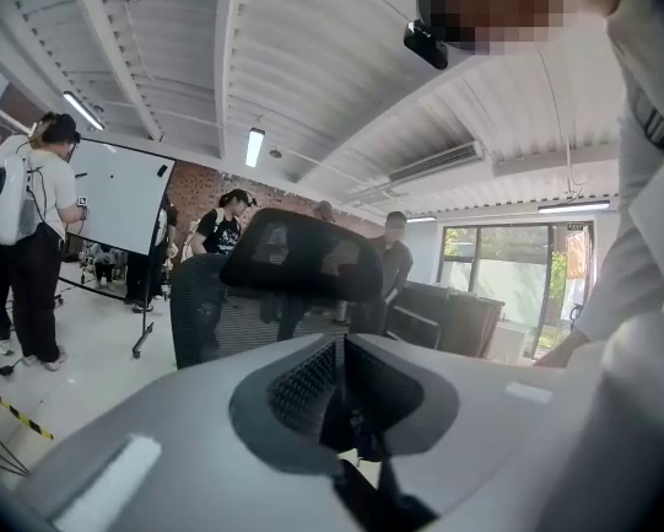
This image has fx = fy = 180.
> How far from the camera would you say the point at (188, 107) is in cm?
The depth at the point at (188, 107) is 190 cm.
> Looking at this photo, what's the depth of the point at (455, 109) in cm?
In camera coordinates, the point at (455, 109) has a depth of 153 cm.
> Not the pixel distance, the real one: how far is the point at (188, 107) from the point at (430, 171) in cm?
The actual distance between the point at (188, 107) and the point at (430, 171) is close to 421 cm.
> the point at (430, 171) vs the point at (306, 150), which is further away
Looking at the point at (430, 171) and the point at (306, 150), the one further back is the point at (306, 150).
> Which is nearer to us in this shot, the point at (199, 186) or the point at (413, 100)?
Comparing the point at (199, 186) and the point at (413, 100), the smaller distance from the camera belongs to the point at (413, 100).
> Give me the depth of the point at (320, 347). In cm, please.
The distance from the camera to the point at (320, 347) comes out to 10 cm.
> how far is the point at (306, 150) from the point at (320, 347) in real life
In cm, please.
The direct distance between the point at (320, 347) and the point at (306, 150) works out to 366 cm.
